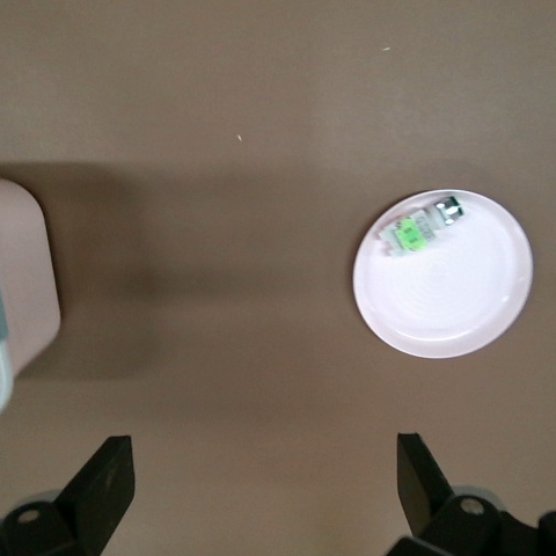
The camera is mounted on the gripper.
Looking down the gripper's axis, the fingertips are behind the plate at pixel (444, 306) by 32.9 cm.
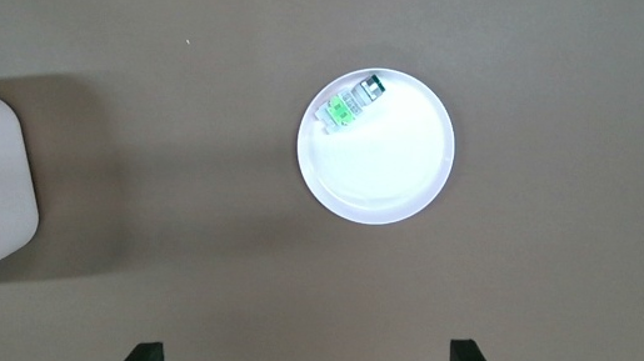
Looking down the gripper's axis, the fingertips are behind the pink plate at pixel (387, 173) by 42.7 cm.
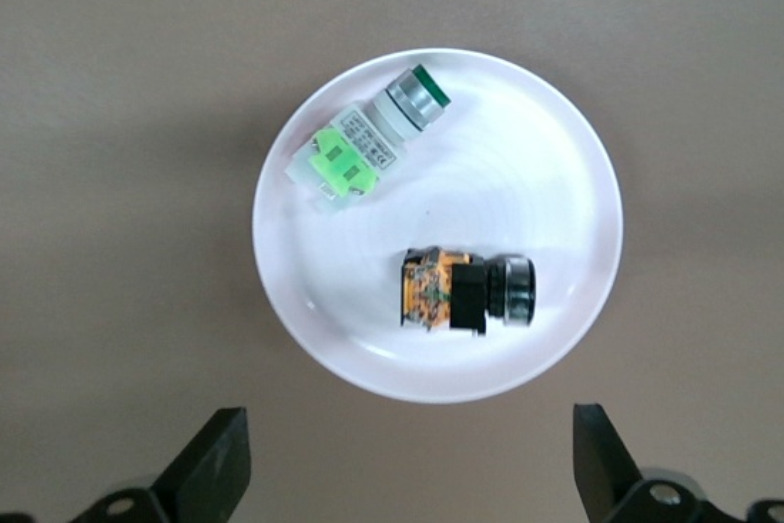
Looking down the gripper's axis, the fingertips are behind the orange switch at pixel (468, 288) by 11.5 cm.
